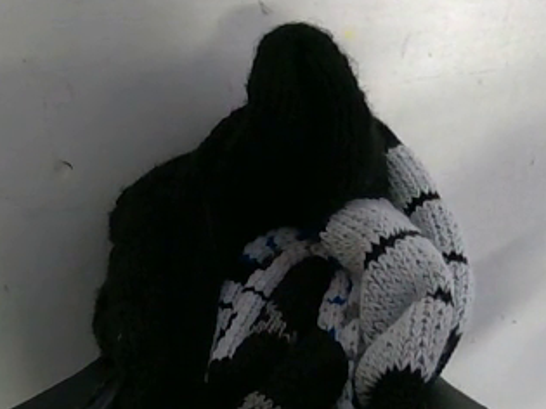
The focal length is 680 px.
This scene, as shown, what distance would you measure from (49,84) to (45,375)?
6.1 cm

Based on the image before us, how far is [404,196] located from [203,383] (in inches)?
1.88

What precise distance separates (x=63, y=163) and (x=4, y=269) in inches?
0.90

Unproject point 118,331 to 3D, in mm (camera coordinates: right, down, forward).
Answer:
(-25, 21, 110)

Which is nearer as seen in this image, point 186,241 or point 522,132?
point 186,241

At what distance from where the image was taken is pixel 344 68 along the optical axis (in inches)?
4.53

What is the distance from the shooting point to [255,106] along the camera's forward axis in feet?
0.366

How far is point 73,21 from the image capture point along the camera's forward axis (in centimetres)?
11.8

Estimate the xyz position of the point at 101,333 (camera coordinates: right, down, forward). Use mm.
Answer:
(-32, 24, 127)

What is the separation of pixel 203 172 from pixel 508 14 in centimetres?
10.7

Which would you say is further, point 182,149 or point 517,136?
point 517,136

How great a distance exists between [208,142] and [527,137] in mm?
127

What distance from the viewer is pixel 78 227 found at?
133 mm

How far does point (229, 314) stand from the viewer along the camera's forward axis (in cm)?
11.0

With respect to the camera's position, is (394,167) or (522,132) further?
(522,132)

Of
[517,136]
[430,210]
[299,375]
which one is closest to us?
[299,375]

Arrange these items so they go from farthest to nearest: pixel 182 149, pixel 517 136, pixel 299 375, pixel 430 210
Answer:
pixel 517 136 → pixel 182 149 → pixel 430 210 → pixel 299 375

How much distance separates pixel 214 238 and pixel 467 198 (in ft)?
0.369

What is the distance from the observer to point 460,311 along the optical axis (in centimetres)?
10.8

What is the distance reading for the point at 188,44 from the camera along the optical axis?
0.132 metres

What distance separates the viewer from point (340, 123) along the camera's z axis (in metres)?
0.111

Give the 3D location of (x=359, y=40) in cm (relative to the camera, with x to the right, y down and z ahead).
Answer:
(2.0, -3.7, 15.6)

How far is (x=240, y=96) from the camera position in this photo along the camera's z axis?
143 mm
